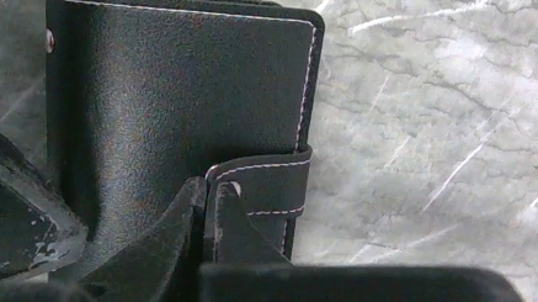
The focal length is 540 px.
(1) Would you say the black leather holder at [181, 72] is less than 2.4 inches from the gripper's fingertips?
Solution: Yes
